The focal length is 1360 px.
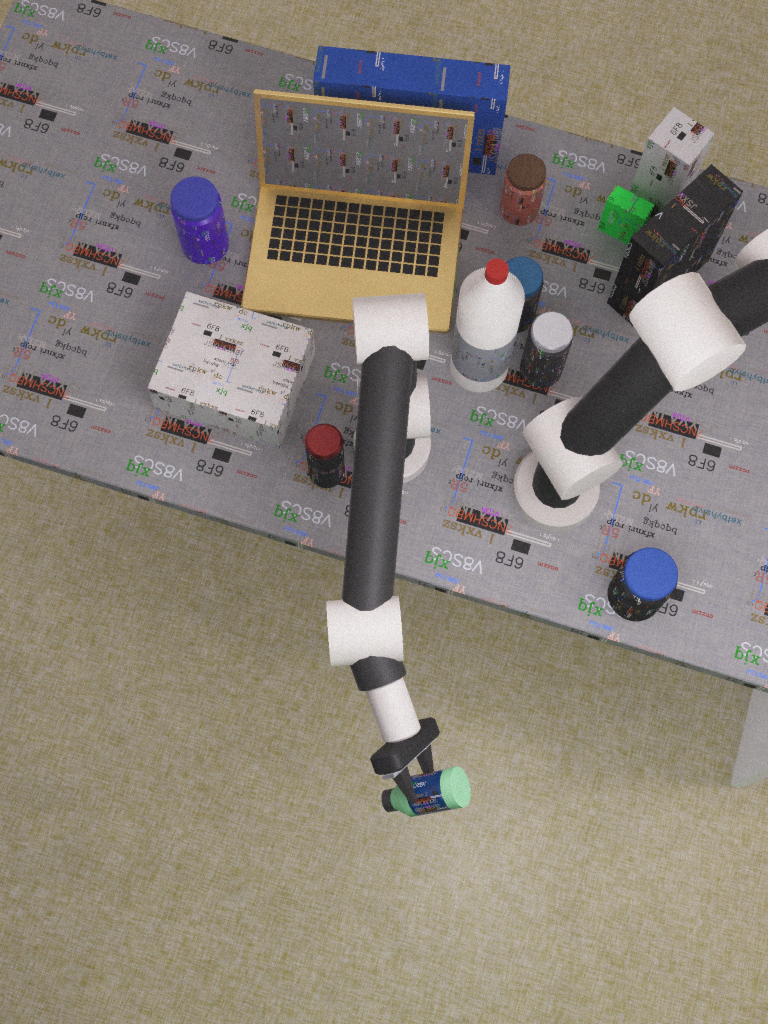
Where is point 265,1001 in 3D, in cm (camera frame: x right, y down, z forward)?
(-21.9, 90.4, 251.2)

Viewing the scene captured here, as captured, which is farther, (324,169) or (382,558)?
(324,169)

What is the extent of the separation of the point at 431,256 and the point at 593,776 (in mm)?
1110

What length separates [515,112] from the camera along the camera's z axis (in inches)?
121.18

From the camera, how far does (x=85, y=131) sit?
2167 millimetres

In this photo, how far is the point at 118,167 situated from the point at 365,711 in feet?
3.74

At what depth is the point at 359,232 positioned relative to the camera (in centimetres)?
210.3

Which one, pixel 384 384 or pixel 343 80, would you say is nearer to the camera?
pixel 384 384

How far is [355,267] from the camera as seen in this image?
6.841 ft

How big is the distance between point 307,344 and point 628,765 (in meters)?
1.16

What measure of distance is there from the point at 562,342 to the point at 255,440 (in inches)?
18.56

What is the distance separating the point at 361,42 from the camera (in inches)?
123.22

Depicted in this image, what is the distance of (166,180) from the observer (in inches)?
84.33

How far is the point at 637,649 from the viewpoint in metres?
1.94

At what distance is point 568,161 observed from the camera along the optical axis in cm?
215.8

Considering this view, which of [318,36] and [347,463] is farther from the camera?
[318,36]

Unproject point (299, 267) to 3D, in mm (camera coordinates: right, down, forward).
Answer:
(-130, -375, 2085)
